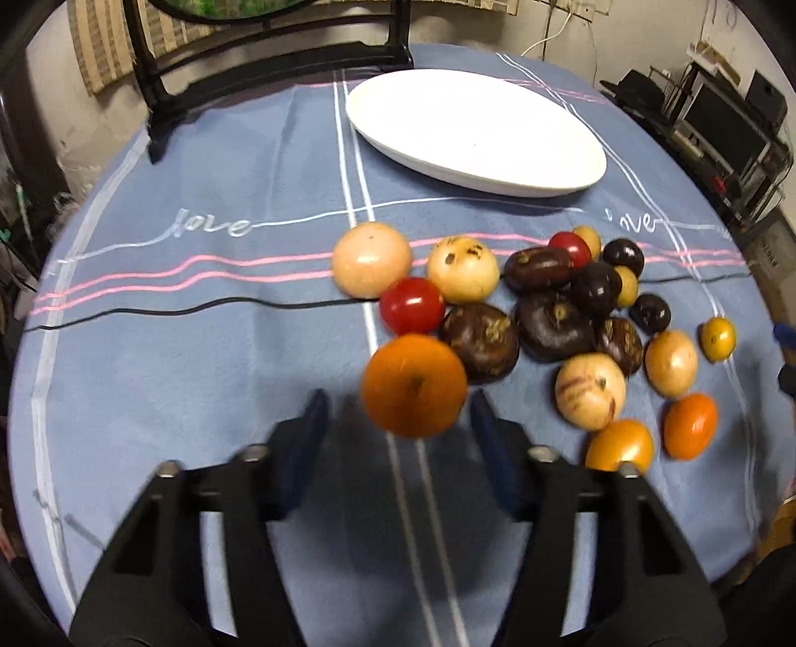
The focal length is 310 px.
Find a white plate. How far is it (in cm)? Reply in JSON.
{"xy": [473, 131], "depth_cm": 25.8}
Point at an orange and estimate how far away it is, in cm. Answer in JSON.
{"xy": [413, 389], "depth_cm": 11.5}
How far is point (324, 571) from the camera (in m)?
0.101
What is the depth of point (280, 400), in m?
0.140
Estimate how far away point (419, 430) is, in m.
0.118
